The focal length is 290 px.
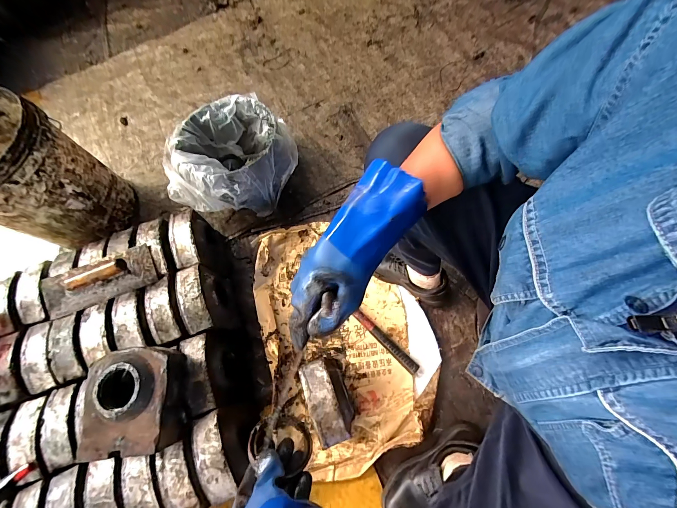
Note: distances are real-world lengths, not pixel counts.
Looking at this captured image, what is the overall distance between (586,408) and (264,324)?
2.223ft

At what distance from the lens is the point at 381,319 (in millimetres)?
795

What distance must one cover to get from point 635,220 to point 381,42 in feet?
3.69

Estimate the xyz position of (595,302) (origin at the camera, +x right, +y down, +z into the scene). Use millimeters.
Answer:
(194, 36, 218)

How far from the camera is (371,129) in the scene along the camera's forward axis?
976mm

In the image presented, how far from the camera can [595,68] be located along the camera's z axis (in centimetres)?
21.3

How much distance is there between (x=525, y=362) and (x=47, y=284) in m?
0.95

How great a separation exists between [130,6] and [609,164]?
6.252 feet

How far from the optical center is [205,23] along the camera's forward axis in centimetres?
120.5

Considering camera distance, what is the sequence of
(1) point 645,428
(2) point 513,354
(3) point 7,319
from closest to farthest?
(1) point 645,428
(2) point 513,354
(3) point 7,319

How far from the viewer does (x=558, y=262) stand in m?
0.23

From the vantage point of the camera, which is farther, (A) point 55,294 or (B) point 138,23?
(B) point 138,23

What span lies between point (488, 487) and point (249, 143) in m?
1.01

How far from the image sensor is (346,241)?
0.33 meters

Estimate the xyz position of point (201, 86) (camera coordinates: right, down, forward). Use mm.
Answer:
(-524, -641, 1109)

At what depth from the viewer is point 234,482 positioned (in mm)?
546

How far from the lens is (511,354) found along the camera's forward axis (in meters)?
0.29

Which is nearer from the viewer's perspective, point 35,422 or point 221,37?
point 35,422

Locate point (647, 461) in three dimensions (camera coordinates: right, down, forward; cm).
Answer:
(21.6, 14.5, 20.3)

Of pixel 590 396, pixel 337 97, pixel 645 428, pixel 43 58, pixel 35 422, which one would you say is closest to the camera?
pixel 645 428

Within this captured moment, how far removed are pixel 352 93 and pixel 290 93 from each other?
0.23m

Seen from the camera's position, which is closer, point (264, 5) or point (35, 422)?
point (35, 422)

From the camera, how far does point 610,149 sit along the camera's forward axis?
20.5 cm
